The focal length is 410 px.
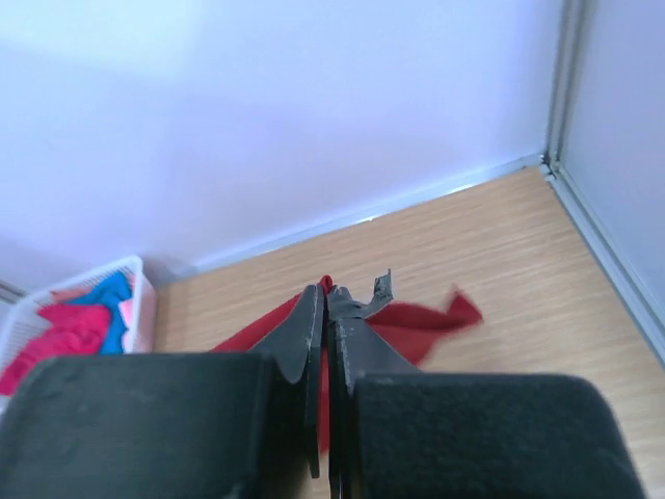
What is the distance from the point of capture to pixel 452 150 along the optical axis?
75.9cm

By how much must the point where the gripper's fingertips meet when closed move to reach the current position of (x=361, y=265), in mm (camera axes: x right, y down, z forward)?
(54, 14, 628)

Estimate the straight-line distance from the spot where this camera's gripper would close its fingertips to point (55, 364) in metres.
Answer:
0.117

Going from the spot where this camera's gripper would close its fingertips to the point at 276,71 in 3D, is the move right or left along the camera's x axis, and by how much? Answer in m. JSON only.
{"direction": "left", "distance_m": 0.080}

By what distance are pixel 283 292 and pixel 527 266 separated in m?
0.444

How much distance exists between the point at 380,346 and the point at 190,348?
2.595ft

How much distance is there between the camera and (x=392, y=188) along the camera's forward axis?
2.700 feet

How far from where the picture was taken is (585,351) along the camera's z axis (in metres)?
0.576

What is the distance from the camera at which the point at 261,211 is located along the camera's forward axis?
82.0 cm

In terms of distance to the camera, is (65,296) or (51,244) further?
(65,296)

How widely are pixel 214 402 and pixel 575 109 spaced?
0.802m

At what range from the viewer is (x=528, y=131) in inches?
29.47

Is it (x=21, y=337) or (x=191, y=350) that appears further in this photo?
(x=21, y=337)

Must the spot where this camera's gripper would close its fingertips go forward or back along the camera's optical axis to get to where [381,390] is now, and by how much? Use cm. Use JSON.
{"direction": "back", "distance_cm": 11.6}

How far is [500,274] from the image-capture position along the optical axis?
2.222 ft

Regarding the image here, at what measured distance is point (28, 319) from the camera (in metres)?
0.904

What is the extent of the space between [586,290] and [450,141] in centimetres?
33.6

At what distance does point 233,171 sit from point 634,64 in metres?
0.605

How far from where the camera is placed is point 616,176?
2.012ft

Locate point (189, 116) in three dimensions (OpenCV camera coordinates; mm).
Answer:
(-224, -204, 627)

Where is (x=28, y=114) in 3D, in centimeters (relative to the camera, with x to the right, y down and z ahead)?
(-44.6, -19.6, 58.8)

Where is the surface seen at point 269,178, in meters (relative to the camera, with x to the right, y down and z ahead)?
(-0.119, -0.131, 0.753)

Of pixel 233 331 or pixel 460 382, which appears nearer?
pixel 460 382

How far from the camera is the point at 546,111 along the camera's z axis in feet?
2.356

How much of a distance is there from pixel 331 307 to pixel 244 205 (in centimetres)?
70.5

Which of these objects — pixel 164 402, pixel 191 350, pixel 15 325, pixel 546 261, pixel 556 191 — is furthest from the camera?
pixel 15 325

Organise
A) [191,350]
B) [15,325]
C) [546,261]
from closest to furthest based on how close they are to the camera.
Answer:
[546,261]
[191,350]
[15,325]
